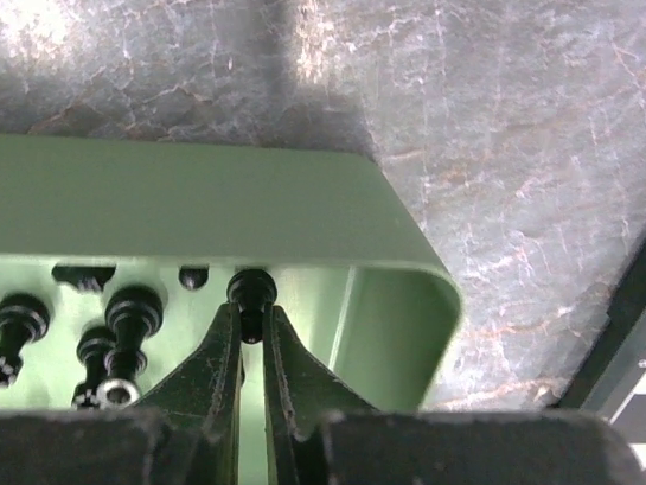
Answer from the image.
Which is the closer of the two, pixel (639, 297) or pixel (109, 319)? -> Pixel (109, 319).
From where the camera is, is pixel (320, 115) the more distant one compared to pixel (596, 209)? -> No.
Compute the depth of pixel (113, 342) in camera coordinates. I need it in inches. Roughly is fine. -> Around 6 inches.
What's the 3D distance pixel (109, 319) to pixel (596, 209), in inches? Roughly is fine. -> Around 6 inches.
